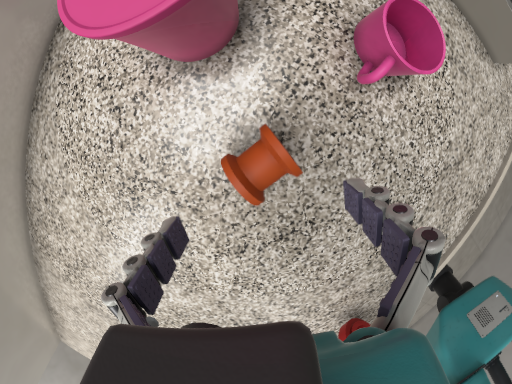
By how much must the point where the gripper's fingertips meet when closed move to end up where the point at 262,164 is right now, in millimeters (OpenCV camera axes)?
(3, -42, 68)

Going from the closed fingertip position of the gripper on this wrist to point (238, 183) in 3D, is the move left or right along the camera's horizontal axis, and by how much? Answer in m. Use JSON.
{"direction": "left", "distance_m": 0.021}

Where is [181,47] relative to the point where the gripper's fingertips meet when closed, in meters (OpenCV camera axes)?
(-0.069, -0.141, 0.006)

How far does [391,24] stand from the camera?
19.0 cm

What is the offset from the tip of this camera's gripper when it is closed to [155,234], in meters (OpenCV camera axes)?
(-0.069, 0.013, -0.020)

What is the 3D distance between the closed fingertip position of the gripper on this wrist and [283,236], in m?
0.181

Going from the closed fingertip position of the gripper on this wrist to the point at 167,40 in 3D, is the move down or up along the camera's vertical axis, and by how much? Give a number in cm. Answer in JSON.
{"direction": "up", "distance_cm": 12.8}

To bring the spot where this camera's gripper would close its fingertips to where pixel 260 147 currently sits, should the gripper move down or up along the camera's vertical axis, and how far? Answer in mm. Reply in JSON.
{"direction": "up", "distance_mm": 59}

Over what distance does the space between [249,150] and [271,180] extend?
0.039 meters

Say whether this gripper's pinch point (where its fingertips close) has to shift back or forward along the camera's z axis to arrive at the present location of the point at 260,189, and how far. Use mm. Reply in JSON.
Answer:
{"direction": "forward", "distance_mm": 84}

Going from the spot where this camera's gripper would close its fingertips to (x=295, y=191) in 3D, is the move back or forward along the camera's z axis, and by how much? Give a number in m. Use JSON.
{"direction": "forward", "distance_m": 0.142}

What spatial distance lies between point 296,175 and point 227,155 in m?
0.077

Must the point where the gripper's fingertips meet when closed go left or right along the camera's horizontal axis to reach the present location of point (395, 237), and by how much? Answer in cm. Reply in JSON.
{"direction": "right", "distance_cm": 5.5}

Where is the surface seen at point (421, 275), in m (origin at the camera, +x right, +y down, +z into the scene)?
(0.060, 0.030, 0.059)

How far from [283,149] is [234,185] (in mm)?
59

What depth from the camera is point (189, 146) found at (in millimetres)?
266

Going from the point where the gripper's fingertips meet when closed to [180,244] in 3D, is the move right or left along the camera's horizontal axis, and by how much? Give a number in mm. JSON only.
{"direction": "left", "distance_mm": 56}

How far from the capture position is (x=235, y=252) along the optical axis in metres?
0.330

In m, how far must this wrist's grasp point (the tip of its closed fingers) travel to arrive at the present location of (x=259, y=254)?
0.201

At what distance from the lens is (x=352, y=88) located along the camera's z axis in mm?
236
